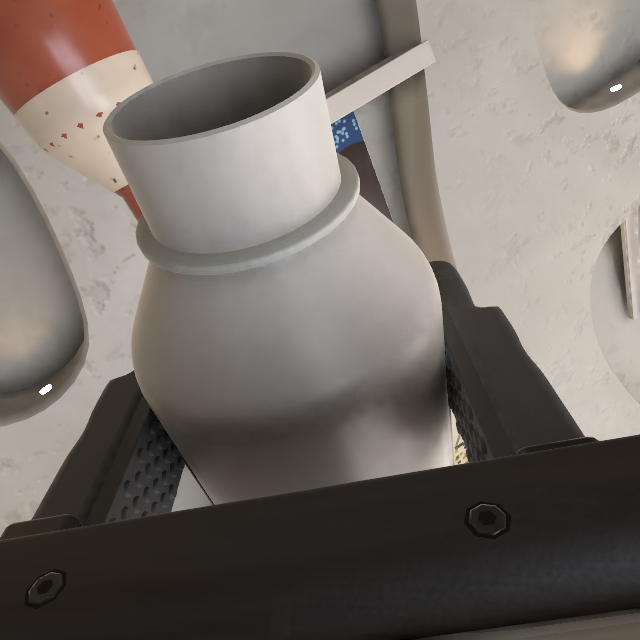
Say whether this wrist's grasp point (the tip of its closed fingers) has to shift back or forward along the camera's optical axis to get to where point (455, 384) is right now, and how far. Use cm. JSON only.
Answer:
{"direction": "back", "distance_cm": 5.0}

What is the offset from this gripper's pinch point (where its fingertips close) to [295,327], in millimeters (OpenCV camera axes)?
(0, 2, -69)

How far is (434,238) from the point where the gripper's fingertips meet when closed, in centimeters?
99.3

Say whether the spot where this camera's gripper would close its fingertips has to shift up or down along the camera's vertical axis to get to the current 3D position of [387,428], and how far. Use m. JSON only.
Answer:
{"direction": "down", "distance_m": 0.020}

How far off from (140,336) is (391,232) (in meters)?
0.05

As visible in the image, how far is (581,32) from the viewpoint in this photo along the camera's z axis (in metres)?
1.21

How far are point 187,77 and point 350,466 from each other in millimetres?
74

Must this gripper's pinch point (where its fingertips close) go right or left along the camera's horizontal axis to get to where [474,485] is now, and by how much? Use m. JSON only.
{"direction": "right", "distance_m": 0.021}

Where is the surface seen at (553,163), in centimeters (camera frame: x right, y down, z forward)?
(48.3, -32.4, 110.6)

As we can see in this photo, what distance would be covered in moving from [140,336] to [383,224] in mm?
49

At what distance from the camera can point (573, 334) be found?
4.074 feet

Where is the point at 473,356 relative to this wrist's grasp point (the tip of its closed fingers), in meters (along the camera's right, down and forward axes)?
(0.033, 0.008, -0.050)

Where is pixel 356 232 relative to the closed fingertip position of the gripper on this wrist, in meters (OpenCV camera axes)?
(0.009, -0.014, -0.064)

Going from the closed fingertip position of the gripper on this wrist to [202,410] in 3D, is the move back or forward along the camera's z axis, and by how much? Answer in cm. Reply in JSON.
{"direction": "back", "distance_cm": 6.5}

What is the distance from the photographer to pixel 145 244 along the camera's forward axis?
3.46 inches

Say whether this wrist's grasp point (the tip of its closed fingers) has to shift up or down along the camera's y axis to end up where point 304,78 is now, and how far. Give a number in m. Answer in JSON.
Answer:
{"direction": "up", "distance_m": 0.039}

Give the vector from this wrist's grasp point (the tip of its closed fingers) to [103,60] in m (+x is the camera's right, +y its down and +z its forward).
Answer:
(-0.102, -0.126, 0.108)

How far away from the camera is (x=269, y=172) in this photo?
2.92 inches

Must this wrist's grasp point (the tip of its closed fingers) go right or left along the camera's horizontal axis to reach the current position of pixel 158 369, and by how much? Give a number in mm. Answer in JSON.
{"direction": "left", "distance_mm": 25}

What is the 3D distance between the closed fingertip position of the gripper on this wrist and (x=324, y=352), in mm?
69
